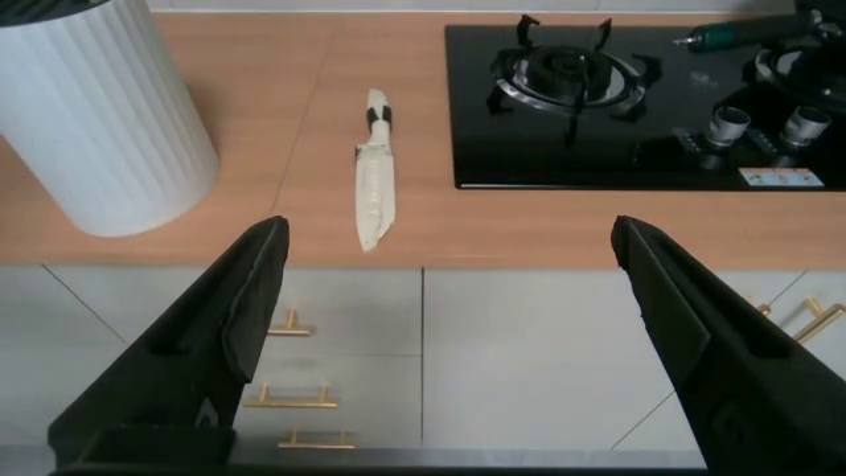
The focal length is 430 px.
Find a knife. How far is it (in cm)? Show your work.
Position in the image: (376, 172)
Edges: (356, 170), (393, 168)
Apparent size = √((393 − 356)² + (170 − 168)²) = 37 px
Actual size ≈ 4.2 cm
Distance = focal length × actual size ÷ apparent size = 430 × 4.2 ÷ 37 = 48.8 cm
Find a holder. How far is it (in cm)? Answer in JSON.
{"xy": [99, 119], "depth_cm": 35.8}
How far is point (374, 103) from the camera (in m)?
0.561
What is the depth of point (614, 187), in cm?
49.1
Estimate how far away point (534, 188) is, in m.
0.491
